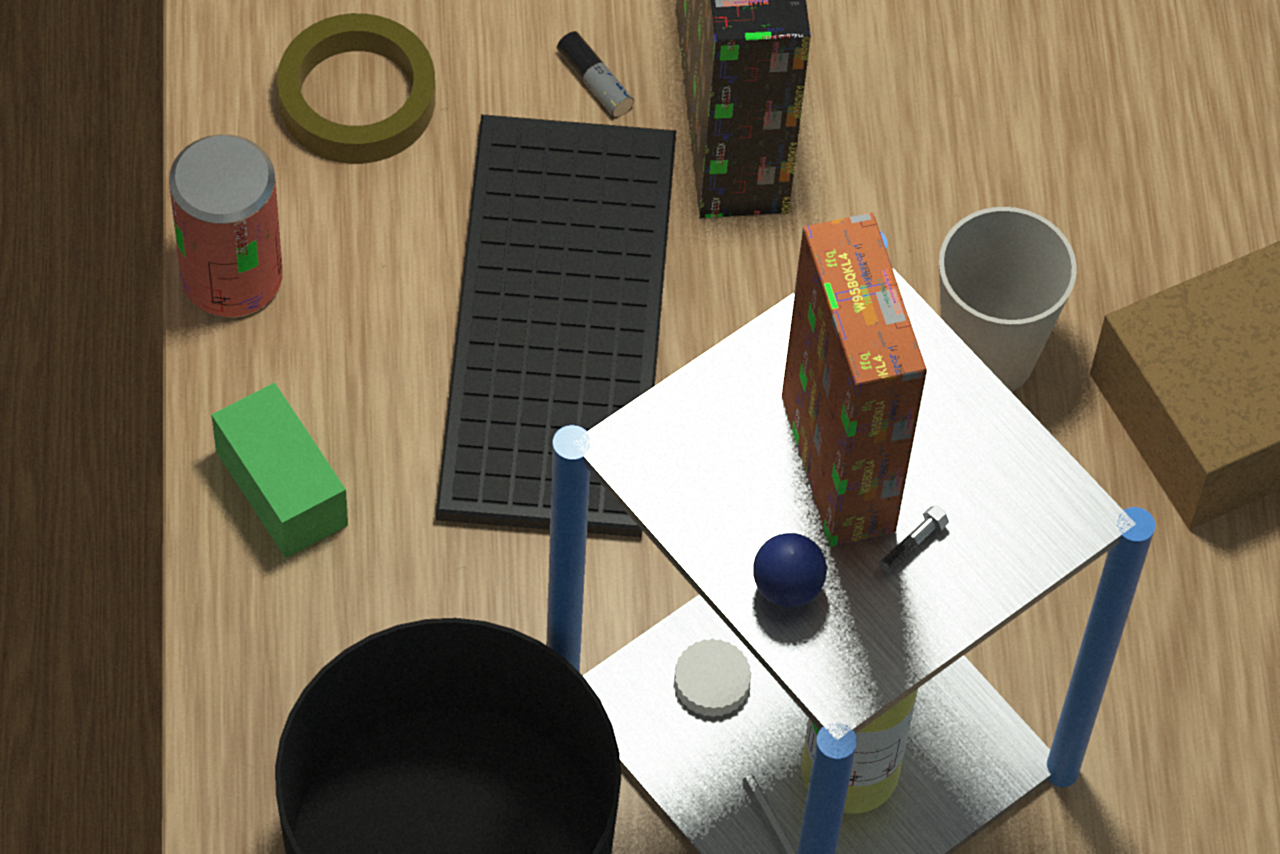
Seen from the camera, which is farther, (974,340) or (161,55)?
(161,55)

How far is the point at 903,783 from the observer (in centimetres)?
246.8

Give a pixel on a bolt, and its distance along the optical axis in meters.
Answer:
[916, 536], 2.187 meters

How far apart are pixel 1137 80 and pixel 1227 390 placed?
295 mm

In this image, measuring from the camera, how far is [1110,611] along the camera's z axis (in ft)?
7.466

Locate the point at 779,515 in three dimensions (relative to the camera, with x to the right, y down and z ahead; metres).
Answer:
(0.076, 0.048, 2.201)

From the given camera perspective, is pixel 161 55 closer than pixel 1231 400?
No

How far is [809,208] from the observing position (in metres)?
2.681

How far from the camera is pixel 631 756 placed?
247.1 cm

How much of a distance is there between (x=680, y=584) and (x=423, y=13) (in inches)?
18.24

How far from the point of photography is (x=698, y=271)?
8.707 feet

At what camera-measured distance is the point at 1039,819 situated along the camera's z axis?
2.470 m

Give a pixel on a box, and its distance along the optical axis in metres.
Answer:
(743,100), 2.556 metres

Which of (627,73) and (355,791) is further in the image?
(627,73)

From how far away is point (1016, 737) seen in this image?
248.6 cm

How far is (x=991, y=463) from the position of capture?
2222 millimetres

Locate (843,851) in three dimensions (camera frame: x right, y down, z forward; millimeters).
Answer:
(122, 255, 2445)

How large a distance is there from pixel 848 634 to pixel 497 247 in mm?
560

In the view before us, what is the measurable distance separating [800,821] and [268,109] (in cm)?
61.9
